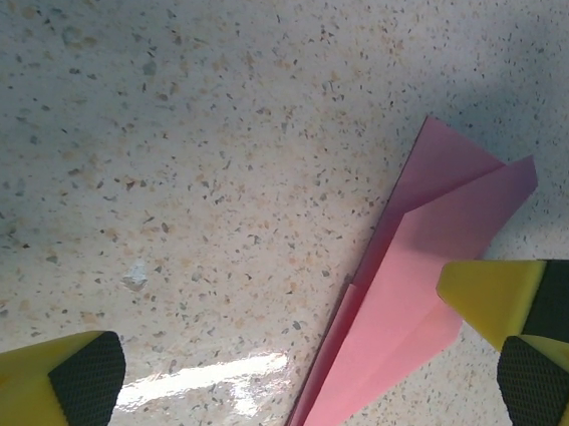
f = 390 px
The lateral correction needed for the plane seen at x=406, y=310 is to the right.
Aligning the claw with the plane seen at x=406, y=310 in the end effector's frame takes 2.0 in right and 2.8 in down.
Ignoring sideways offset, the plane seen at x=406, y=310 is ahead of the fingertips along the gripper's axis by 3.7 in.
